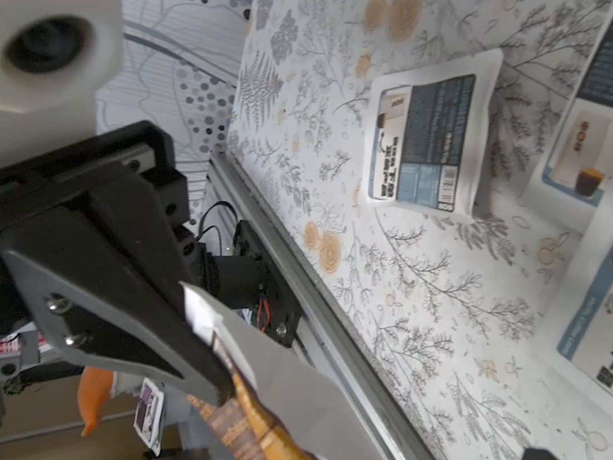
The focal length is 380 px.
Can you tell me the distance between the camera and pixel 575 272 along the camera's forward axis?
0.165 metres

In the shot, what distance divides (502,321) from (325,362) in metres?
0.203

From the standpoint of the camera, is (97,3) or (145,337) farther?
(145,337)

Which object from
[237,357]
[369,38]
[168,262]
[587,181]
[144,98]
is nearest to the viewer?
[237,357]

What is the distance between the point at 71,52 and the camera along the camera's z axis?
0.108 m

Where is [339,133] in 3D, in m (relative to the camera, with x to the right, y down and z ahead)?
(0.035, -0.086, 0.373)

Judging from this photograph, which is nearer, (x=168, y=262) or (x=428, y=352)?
(x=168, y=262)

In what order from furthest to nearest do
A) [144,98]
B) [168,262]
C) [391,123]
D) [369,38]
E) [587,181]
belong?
1. [144,98]
2. [369,38]
3. [391,123]
4. [587,181]
5. [168,262]

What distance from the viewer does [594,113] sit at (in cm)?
16.1

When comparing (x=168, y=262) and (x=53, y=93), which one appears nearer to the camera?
(x=53, y=93)

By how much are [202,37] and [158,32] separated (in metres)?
0.063

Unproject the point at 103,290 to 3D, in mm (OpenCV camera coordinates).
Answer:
(-63, 19, 132)

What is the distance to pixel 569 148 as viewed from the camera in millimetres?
171

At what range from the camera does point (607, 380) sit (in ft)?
0.503

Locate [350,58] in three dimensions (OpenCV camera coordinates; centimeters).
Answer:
(4.3, -14.8, 36.1)

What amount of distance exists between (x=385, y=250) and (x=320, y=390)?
194 mm

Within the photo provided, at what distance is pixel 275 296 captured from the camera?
1.491 feet

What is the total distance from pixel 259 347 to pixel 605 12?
214mm

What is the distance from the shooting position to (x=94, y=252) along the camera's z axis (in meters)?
0.136

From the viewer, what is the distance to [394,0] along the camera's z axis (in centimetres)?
31.0

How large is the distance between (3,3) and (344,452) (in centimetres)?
12.8

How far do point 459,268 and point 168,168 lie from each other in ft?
0.583

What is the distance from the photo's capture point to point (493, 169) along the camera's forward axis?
0.722 feet
